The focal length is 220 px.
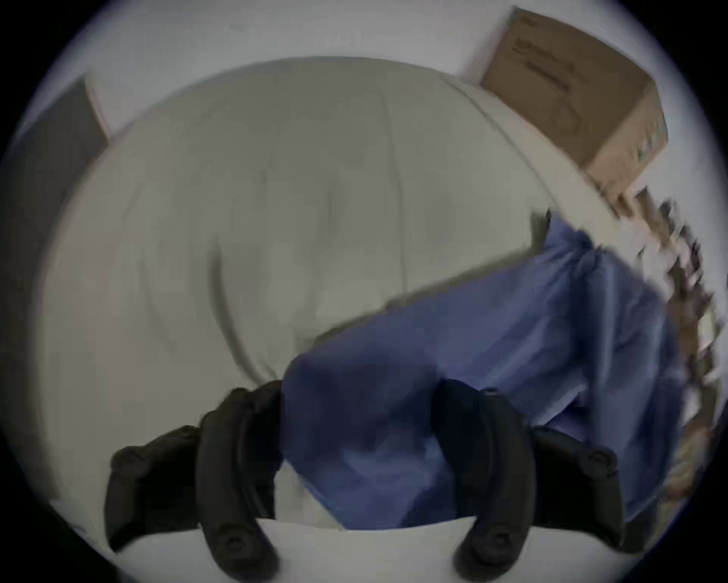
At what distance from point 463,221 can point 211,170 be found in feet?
0.67

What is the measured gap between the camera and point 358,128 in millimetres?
166

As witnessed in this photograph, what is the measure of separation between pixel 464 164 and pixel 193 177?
241 mm

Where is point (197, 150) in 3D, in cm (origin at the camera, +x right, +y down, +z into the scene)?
(-16.5, -14.1, 13.9)

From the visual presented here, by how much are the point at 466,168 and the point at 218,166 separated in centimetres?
21.7

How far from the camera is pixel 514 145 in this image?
23.0cm

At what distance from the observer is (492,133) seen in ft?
0.75

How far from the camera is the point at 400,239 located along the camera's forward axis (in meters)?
0.14

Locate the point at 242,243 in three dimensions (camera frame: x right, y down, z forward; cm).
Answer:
(-7.5, -3.0, 11.7)

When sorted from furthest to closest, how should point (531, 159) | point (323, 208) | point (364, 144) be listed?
point (531, 159), point (364, 144), point (323, 208)

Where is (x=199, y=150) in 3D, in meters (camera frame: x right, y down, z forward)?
(-0.161, -0.138, 0.139)

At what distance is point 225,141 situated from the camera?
145 mm

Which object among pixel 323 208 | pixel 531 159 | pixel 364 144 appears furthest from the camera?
pixel 531 159

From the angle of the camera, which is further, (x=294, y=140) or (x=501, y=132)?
(x=501, y=132)

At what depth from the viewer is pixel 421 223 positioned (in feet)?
0.46

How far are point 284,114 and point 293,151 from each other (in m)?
0.09

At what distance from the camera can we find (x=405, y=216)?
14.0 cm

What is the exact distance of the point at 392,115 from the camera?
0.19 meters

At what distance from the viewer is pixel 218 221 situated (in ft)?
0.38

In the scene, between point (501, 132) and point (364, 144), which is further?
point (501, 132)

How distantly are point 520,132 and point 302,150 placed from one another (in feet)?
1.47
